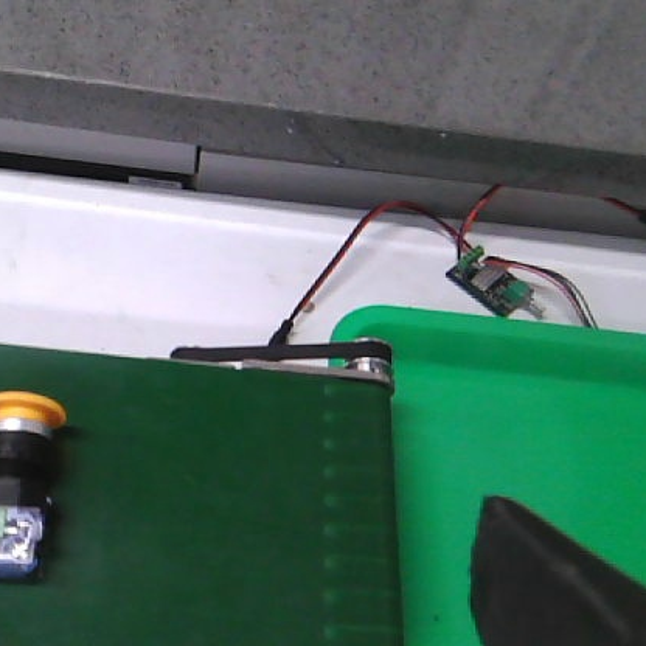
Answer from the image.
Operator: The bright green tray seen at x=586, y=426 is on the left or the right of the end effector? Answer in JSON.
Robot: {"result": "right"}
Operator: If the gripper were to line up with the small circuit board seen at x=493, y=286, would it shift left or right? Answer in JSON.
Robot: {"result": "right"}
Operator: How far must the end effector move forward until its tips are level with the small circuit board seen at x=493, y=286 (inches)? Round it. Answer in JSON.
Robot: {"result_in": 15}
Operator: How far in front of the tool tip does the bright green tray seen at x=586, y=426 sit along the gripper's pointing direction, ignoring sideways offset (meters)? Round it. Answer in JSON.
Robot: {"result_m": 0.32}
